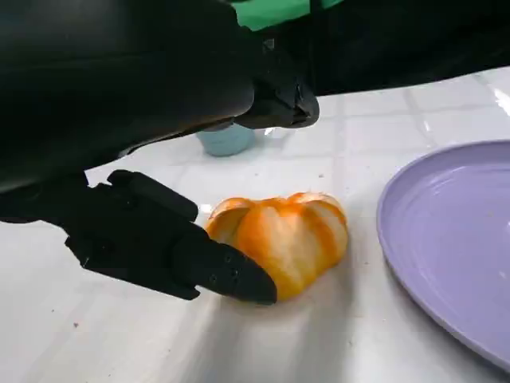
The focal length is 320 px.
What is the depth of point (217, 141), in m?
0.375
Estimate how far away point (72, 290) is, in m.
0.250
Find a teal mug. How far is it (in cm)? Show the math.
Location: (227, 140)
Edge pixels: (202, 145), (256, 135)
Size in the image = √((256 − 202)² + (145 − 135)²) = 55 px
Actual size ≈ 6.9 cm
Depth = focal length × actual size / size in the image = 320 × 6.9 / 55 = 40.1 cm
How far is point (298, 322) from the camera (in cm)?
19.0
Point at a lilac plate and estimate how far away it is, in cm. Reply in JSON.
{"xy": [454, 239], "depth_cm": 20.6}
